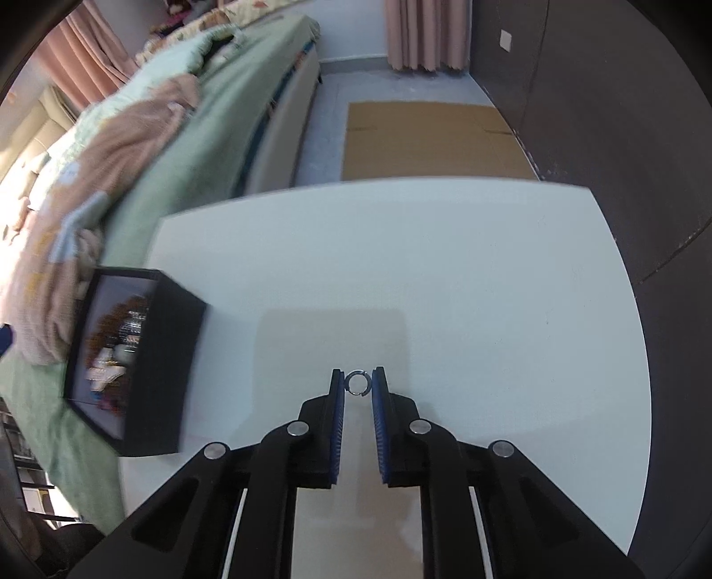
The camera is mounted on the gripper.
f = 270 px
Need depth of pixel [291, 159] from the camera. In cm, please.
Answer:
69.8 cm.
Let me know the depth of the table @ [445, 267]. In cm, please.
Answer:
17.4 cm.
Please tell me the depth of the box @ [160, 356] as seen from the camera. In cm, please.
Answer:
13.4 cm.
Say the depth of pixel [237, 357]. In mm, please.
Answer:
170 mm.
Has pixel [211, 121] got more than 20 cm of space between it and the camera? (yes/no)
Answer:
Yes.
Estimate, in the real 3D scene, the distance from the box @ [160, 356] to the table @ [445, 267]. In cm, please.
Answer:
19.1 cm.
